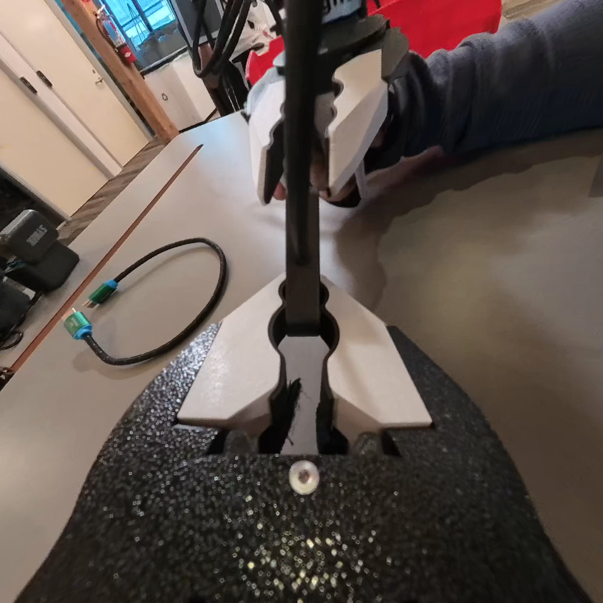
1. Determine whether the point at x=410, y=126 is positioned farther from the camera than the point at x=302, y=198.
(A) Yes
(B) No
A
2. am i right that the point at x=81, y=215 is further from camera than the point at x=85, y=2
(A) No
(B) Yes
B
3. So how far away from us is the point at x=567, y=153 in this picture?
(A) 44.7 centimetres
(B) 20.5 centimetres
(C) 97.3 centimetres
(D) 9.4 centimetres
B
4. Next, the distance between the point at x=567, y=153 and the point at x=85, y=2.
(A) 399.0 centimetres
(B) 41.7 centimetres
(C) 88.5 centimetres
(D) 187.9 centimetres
A
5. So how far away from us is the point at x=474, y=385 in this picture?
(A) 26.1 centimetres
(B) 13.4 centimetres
B
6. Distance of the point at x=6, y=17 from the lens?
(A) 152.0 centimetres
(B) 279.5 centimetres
B
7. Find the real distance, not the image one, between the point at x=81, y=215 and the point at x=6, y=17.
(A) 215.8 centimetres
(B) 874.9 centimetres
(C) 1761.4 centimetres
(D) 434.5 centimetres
A
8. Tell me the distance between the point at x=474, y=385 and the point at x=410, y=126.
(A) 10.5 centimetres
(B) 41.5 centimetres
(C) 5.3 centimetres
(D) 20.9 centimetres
D
